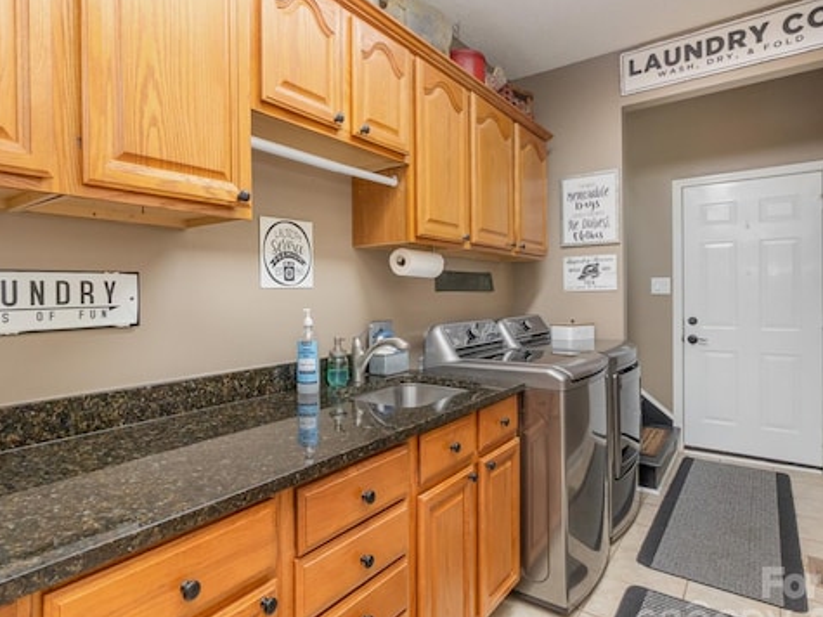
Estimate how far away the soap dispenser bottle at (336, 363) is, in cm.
186.6
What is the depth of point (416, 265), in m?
2.04
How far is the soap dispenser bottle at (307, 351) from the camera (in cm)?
166.6
